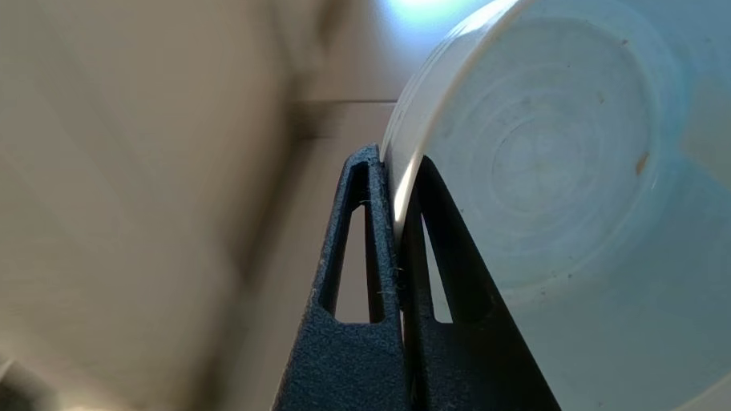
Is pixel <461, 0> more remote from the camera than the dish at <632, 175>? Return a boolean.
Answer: True
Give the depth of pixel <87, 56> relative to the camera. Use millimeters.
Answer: 223
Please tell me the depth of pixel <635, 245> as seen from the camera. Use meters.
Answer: 0.192
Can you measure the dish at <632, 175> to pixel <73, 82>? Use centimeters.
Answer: 22.2
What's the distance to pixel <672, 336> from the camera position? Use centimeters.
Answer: 17.7
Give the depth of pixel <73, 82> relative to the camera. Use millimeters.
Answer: 215
